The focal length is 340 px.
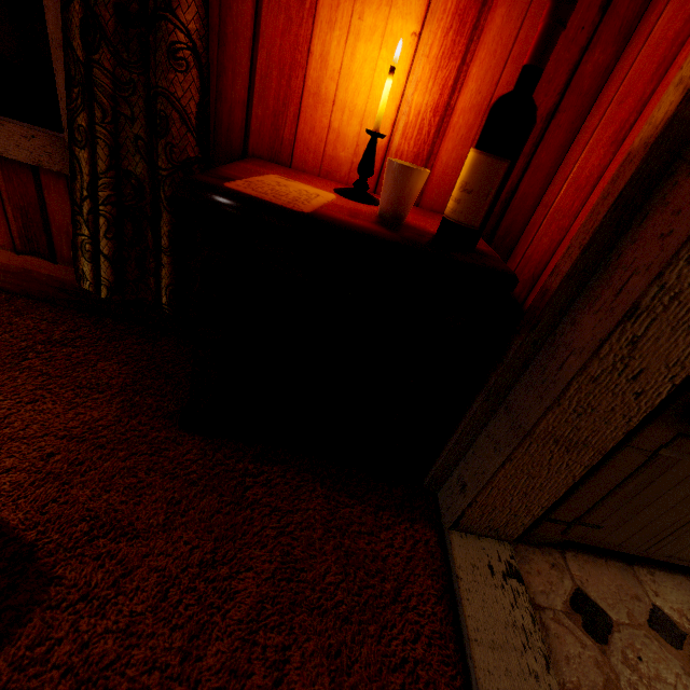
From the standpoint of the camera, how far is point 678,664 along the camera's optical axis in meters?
1.00

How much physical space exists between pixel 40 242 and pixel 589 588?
7.72 ft

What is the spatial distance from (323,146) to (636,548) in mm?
1689

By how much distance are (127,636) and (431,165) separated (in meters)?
1.50

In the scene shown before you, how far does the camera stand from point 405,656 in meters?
0.84

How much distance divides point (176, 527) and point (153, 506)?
9 centimetres

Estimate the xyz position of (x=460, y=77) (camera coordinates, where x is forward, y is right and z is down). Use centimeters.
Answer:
(102, 34, -79)

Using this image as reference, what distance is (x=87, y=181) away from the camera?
3.58 ft

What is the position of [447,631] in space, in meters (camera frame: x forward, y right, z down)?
(0.91, 0.27, 0.76)

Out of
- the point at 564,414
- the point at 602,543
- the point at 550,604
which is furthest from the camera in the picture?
the point at 602,543

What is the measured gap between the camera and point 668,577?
4.03 feet

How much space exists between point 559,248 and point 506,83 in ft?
1.68

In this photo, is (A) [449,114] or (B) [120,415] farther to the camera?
(B) [120,415]

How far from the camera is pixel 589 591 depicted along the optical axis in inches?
43.5

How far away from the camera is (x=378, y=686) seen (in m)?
0.79

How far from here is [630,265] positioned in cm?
69

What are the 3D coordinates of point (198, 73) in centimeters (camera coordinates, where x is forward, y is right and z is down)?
(95, -40, -75)

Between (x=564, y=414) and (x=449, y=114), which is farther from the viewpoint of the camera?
(x=449, y=114)

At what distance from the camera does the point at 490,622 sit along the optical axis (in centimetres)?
93

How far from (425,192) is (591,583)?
1415 millimetres

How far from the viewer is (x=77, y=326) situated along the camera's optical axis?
147cm

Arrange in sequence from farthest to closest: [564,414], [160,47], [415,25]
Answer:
[415,25]
[160,47]
[564,414]
